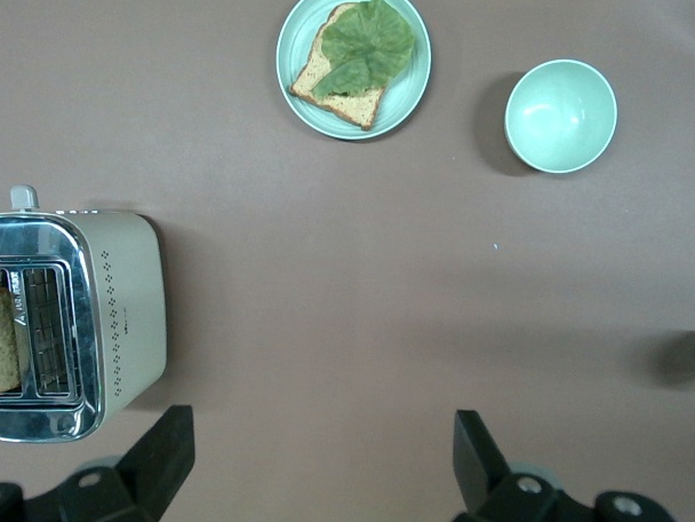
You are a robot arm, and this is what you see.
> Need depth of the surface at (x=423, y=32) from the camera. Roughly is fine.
Approx. 0.57 m
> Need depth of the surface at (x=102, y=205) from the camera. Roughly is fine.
Approx. 0.63 m
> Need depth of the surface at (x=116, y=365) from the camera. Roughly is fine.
Approx. 0.50 m
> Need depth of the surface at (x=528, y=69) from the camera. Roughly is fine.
Approx. 0.58 m
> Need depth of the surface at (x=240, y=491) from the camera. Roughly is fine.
Approx. 0.67 m
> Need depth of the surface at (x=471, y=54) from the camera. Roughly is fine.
Approx. 0.58 m
